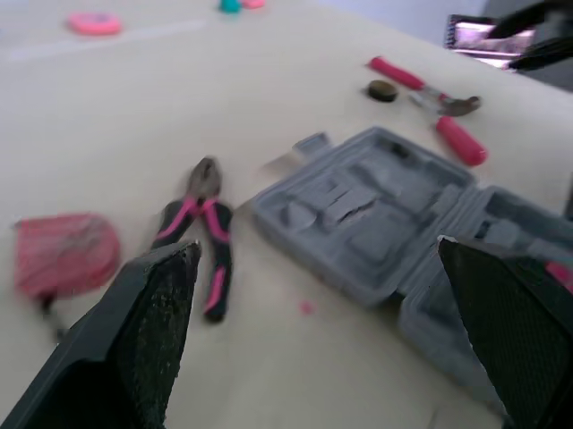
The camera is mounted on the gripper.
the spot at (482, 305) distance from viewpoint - 8.2 cm
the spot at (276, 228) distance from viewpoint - 24.8 cm
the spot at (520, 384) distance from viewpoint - 6.8 cm
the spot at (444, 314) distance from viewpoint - 21.5 cm
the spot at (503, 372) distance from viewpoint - 7.4 cm
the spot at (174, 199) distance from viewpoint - 26.8 cm
